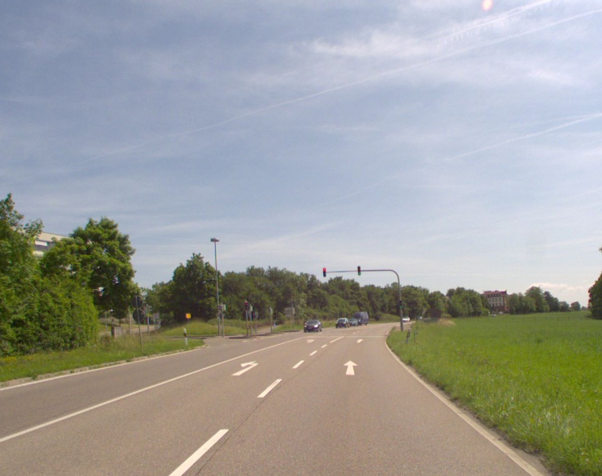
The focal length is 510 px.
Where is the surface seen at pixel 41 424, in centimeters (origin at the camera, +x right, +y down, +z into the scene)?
(-397, 283, 774)

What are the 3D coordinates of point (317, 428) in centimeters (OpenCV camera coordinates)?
(24, 265, 688)

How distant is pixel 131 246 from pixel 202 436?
36728 mm

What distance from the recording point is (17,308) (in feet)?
87.5

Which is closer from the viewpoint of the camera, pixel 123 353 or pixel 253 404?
pixel 253 404

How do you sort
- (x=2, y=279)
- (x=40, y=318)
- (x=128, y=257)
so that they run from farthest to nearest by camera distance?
1. (x=128, y=257)
2. (x=40, y=318)
3. (x=2, y=279)

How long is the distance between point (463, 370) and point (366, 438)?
693cm

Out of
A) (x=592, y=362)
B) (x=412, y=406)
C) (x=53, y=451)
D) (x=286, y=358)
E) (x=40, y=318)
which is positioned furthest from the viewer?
(x=40, y=318)

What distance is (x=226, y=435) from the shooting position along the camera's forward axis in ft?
21.8

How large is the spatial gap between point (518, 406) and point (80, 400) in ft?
27.0

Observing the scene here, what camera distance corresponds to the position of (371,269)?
4839 centimetres

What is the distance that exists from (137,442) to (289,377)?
7.23 meters

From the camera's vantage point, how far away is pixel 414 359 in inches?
652

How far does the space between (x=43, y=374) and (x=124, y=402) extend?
6.99 meters

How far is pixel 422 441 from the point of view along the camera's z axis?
6001 mm

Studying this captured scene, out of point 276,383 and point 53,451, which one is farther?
point 276,383

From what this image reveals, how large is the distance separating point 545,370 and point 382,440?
7802mm

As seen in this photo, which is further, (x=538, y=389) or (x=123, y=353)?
(x=123, y=353)

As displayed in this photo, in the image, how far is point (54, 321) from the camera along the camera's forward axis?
2858cm

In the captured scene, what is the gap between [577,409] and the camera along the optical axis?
665 cm

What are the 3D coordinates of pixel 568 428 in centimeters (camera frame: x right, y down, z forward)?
(299, 208, 527)

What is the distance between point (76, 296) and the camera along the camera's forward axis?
31259 millimetres

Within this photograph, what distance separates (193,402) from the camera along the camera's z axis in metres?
9.44
